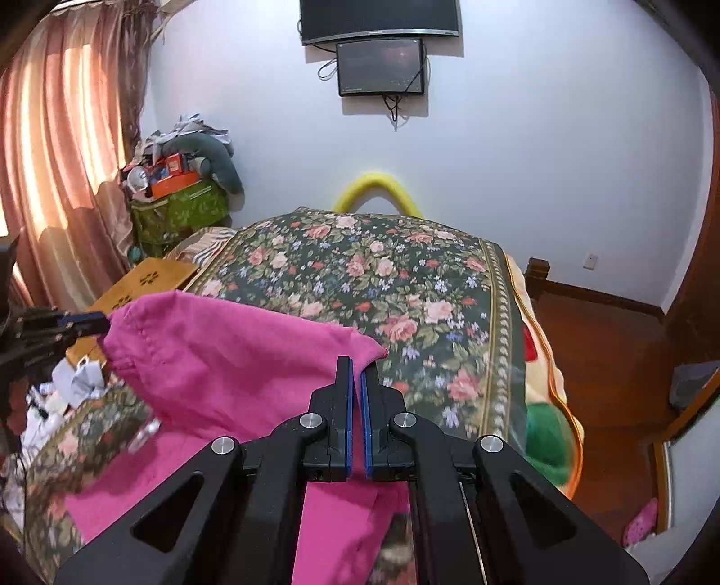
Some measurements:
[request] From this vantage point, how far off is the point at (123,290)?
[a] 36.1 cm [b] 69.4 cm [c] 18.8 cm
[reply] [b] 69.4 cm
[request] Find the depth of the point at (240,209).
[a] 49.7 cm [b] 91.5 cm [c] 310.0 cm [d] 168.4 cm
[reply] [d] 168.4 cm
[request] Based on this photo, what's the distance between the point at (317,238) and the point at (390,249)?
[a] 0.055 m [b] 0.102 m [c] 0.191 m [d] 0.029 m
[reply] [c] 0.191 m
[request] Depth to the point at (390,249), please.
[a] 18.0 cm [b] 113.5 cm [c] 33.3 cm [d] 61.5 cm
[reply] [d] 61.5 cm
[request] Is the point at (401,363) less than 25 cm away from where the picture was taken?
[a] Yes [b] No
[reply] [b] No
